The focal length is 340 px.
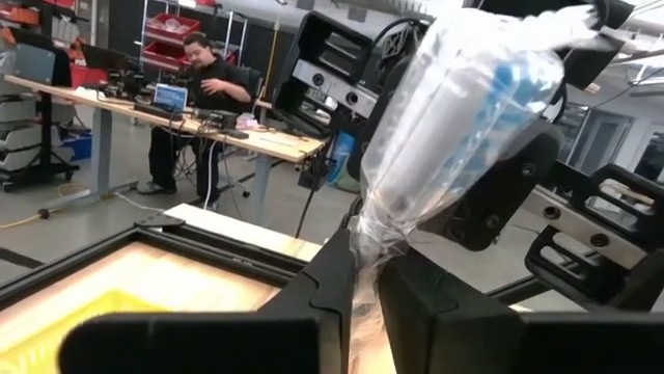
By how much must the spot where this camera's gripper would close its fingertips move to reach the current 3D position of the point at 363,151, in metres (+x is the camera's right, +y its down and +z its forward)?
(0.003, -0.037, 0.044)

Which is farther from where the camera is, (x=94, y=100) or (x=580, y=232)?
(x=94, y=100)

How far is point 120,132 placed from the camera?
3.938m

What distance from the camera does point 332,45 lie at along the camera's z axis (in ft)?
0.561

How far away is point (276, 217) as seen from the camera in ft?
8.616

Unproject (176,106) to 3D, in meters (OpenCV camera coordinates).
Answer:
(-0.989, -0.522, 2.092)

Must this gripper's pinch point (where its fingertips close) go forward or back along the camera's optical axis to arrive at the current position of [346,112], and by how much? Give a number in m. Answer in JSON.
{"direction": "forward", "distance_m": 0.066}

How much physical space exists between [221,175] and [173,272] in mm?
2284

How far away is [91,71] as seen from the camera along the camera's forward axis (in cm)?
223.2

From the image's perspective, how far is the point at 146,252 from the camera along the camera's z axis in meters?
0.530

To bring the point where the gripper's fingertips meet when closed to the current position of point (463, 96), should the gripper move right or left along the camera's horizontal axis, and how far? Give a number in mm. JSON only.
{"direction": "right", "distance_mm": 20}

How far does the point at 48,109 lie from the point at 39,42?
539 mm

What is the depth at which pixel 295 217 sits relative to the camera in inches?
107.31

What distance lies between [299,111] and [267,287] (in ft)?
1.299

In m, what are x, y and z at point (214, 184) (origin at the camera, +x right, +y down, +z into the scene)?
(-0.784, -0.037, 2.182)

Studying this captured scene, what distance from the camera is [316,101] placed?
7.19 inches

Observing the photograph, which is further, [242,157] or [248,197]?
[242,157]

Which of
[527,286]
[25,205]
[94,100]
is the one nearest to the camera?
[527,286]

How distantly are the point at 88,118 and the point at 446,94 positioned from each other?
11.687 feet

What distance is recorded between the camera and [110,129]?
2392mm

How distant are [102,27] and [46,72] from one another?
3.440 m

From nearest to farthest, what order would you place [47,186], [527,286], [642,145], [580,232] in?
1. [580,232]
2. [527,286]
3. [47,186]
4. [642,145]

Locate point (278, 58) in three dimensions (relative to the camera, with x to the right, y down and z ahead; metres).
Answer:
(-0.760, -1.770, 4.520)

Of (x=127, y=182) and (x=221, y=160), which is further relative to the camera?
(x=127, y=182)

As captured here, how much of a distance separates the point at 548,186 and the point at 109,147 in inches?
113.02

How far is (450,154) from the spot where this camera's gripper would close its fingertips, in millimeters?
42

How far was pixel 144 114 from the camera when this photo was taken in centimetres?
187.7
